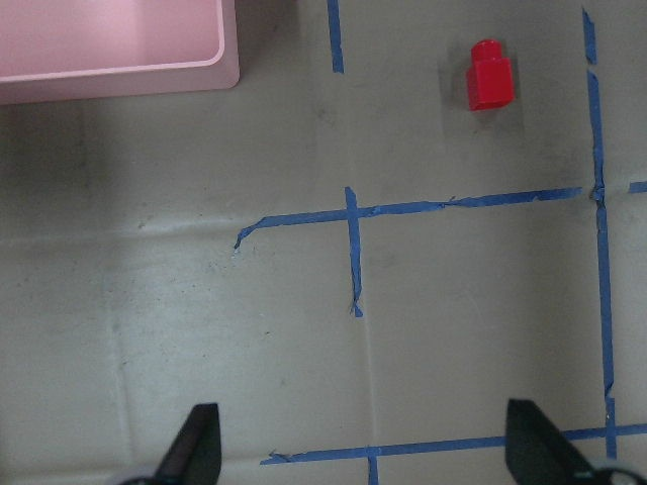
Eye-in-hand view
The red block @ <490, 75> measures 3.9 centimeters across.
In real life, the red block @ <490, 75> is about 6.0 centimeters long.
In camera coordinates, the red block @ <490, 75> has a depth of 41.4 centimeters.
